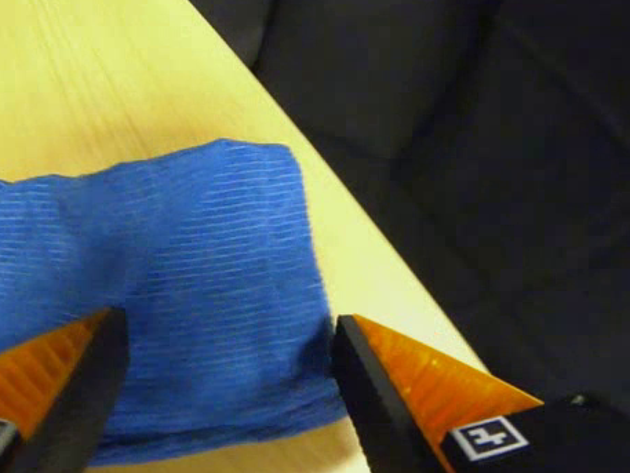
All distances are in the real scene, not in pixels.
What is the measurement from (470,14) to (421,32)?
89 millimetres

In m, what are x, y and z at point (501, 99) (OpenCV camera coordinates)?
(0.296, -0.216, 0.606)

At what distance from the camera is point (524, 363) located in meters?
0.789

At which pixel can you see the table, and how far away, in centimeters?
(48, 51), 16.9 centimeters

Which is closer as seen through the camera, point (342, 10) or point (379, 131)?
point (342, 10)

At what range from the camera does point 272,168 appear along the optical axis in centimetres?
16.3

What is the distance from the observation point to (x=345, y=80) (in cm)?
72.8

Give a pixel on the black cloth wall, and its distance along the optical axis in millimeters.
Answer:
[503, 65], 571 millimeters

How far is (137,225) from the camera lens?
0.146 m

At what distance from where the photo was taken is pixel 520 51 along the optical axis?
0.540m

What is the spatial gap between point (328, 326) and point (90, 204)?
0.098m

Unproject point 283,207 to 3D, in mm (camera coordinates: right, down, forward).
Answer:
(-11, -12, 159)

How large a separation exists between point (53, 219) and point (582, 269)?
72.1 cm

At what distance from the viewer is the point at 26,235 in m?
0.137

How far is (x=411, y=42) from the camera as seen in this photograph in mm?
623

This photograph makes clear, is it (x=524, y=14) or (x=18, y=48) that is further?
(x=524, y=14)

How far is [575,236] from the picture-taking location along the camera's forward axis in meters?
0.607

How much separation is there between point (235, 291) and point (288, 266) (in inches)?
0.81

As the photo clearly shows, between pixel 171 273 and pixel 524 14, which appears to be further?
pixel 524 14
